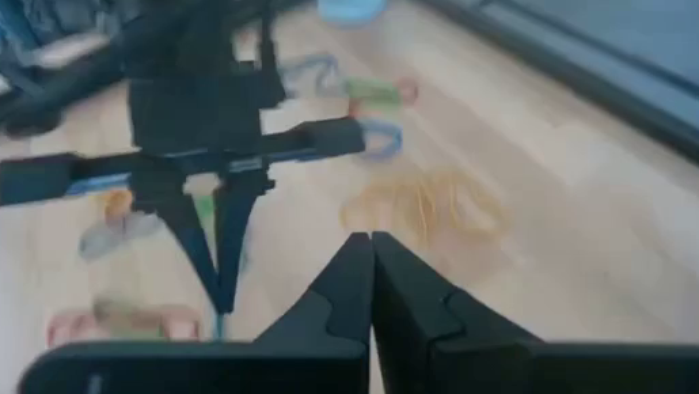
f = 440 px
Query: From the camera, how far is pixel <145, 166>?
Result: 21.4 centimeters
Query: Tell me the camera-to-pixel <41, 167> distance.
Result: 19.0 centimeters
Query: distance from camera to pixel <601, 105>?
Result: 46.0 centimeters
